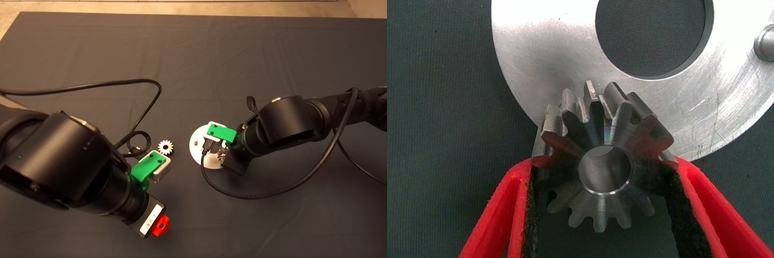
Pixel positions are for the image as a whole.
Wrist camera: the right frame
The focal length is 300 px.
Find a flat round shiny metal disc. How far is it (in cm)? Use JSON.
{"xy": [554, 37], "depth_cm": 12.0}
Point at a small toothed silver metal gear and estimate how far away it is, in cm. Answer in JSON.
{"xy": [603, 156], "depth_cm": 9.1}
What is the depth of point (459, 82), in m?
0.128
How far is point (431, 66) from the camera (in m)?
0.126
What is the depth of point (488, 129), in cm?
13.5
